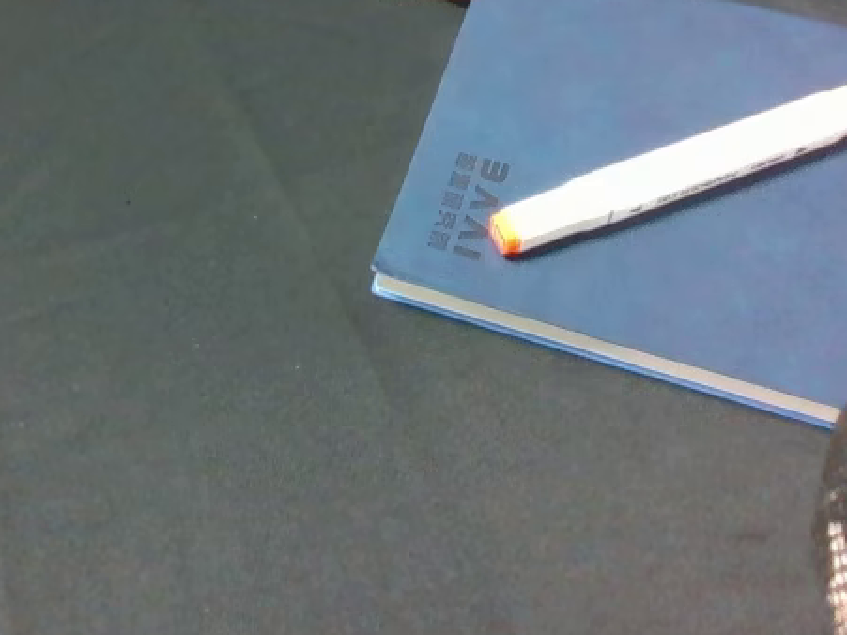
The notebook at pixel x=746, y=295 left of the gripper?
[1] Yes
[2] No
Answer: [2]
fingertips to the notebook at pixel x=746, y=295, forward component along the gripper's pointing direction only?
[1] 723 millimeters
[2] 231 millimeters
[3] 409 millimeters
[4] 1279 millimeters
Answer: [2]
